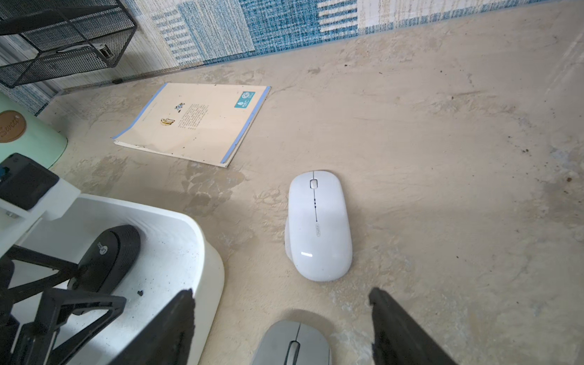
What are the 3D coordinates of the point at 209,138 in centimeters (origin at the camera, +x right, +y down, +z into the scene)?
(-13.2, -6.6, 37.2)

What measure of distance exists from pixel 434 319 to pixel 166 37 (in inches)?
25.33

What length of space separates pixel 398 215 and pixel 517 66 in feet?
0.831

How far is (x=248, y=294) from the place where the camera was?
24.3cm

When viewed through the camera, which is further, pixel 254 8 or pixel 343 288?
pixel 254 8

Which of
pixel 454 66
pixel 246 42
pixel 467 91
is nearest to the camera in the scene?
pixel 467 91

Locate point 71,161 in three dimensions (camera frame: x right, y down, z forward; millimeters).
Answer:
(-436, -39, 446)

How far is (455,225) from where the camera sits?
0.232 m

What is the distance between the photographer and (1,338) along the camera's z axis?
0.160 m

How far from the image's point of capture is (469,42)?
35.1cm

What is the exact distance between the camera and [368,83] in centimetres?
35.7

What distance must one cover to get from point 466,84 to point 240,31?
1.349ft

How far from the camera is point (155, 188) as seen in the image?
1.156ft

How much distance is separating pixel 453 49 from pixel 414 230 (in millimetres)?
279

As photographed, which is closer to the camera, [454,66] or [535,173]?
[535,173]

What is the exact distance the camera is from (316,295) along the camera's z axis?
0.230 m

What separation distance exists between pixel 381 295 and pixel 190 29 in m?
0.581

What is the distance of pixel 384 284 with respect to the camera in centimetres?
22.1

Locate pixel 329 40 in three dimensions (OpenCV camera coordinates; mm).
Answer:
(74, -268, 470)

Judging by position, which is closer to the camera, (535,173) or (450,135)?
(535,173)

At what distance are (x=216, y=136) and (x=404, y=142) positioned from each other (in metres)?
0.270

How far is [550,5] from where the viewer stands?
1.169 feet

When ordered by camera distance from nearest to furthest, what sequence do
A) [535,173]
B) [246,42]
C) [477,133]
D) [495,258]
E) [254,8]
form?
[495,258] < [535,173] < [477,133] < [254,8] < [246,42]
